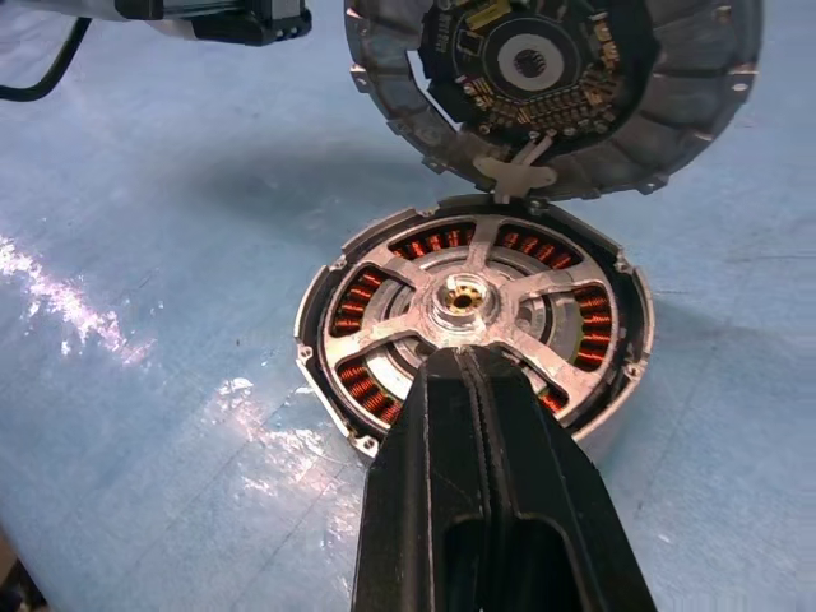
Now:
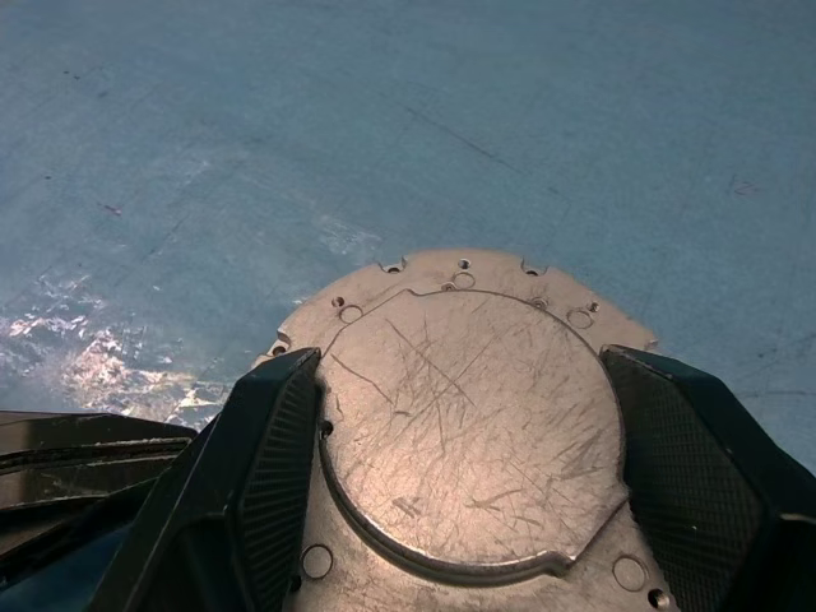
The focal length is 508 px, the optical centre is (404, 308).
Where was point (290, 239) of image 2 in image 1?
[378, 190]
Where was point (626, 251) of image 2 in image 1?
hidden
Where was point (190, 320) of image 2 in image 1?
[308, 240]
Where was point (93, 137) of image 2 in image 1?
[245, 143]
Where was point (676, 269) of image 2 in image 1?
[680, 189]
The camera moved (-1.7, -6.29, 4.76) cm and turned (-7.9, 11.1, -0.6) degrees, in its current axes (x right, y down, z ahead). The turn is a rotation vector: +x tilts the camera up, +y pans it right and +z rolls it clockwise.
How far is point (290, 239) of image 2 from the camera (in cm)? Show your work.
In image 1: (378, 190)
Lens distortion: small
With the camera's turn undone = (378, 190) rotated by (7.9, -11.1, 0.6) degrees = (275, 107)
Parallax in y = 107 − 239 = -132 px
Pixels from centre = 107 − 308 = -201 px
Depth = (focal length × move down − pixels from centre × move ahead) / parallax = (508 × (-6.29) − (-201) × 4.76) / (-132) = (-3195.32 − (-956.76)) / (-132) = -2238.56 / (-132) = 17.0 cm
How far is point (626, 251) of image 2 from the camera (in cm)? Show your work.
In image 1: hidden, so can't triangulate
Depth by eye ≈ 16.7 cm
